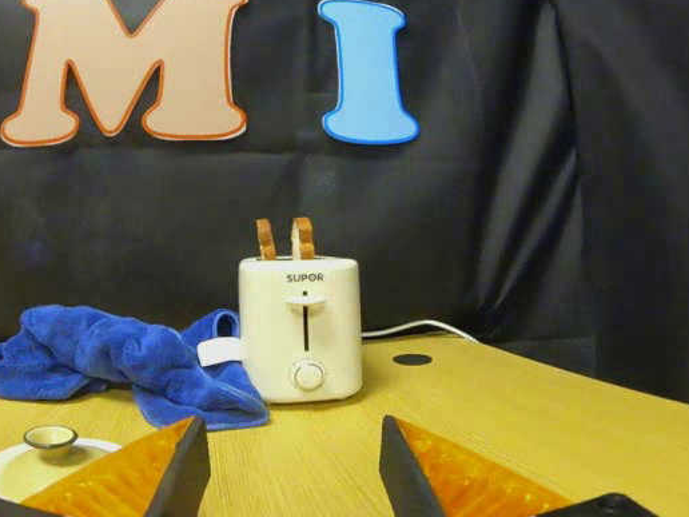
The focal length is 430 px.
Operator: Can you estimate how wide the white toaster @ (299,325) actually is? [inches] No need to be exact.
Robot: 5 inches.
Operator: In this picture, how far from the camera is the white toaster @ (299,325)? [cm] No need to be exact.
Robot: 43 centimeters.
